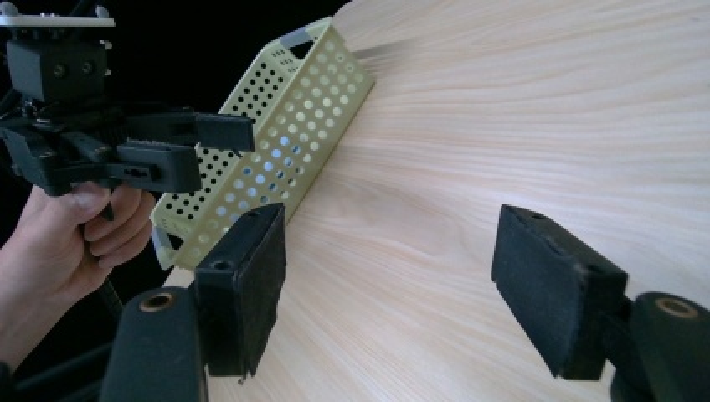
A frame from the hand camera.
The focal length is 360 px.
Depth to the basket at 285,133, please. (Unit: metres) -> 0.362 m
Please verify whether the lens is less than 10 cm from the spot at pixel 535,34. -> no
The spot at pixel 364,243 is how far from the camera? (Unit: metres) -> 0.288 m
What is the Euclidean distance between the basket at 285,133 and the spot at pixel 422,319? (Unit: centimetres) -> 22.9 cm
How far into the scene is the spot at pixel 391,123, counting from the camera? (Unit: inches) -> 13.6 in
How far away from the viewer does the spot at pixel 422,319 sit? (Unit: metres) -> 0.217 m
